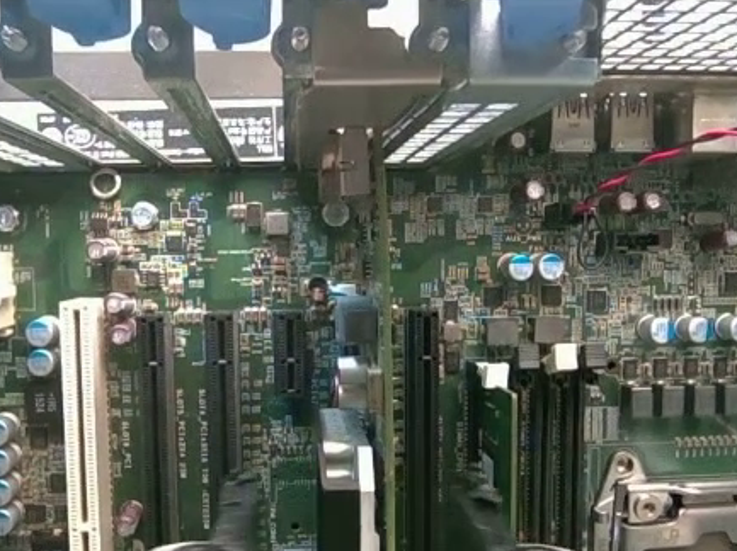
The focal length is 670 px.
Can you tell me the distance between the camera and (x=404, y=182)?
0.690 ft

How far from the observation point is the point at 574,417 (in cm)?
21.6

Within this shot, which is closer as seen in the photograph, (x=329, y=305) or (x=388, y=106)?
(x=388, y=106)

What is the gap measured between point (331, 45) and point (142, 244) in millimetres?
123

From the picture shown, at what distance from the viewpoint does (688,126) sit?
0.635 feet

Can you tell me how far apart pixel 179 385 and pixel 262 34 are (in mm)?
137

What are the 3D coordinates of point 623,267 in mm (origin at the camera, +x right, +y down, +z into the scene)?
(81, -2, 219)

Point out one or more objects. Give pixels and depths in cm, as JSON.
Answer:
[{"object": "processor socket", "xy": [698, 504], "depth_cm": 22.2}, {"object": "green motherboard", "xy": [206, 266], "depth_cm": 20.4}, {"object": "gpu", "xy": [351, 531], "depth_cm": 14.0}]

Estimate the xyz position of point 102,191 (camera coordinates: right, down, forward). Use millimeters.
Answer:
(-81, -26, 199)

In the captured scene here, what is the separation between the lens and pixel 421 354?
8.09 inches

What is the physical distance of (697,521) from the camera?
220 millimetres

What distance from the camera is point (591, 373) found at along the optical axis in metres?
0.205

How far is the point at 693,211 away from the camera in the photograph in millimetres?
220

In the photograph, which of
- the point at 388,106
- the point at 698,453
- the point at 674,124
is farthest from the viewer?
the point at 698,453

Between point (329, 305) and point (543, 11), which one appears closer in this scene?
point (543, 11)

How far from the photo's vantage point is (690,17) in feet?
0.451

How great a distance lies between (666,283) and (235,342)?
0.139m

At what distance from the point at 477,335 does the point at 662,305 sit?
2.42 inches
